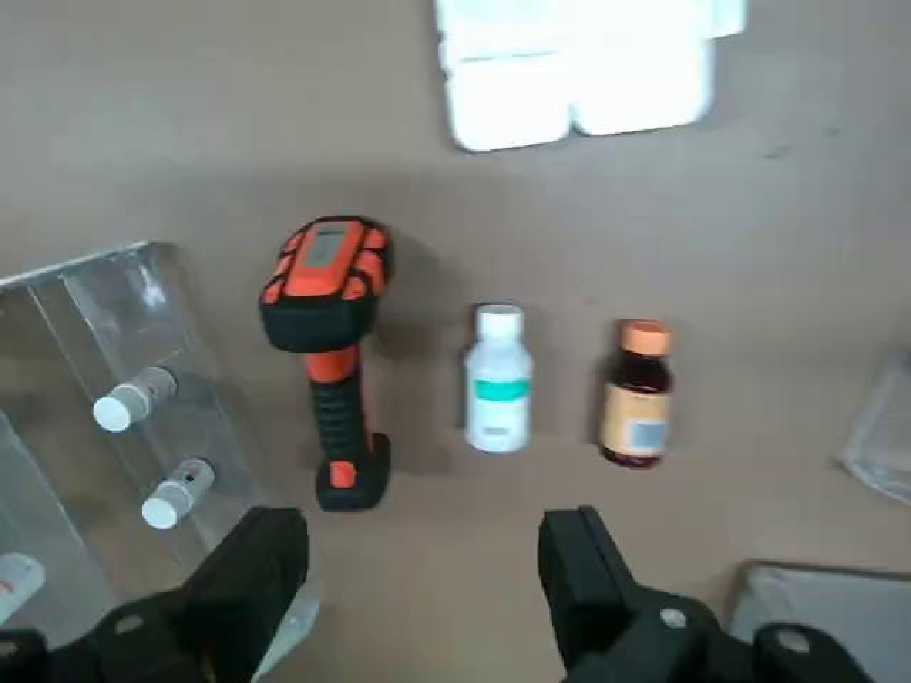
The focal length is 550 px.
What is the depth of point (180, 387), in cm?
43.9
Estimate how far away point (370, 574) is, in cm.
48.8
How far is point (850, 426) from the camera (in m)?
0.410
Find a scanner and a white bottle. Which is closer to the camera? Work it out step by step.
Scanner: at (332, 285), depth ~ 32.0 cm
White bottle: at (498, 400), depth ~ 37.6 cm
Depths: 32.0 < 37.6
Closer: scanner
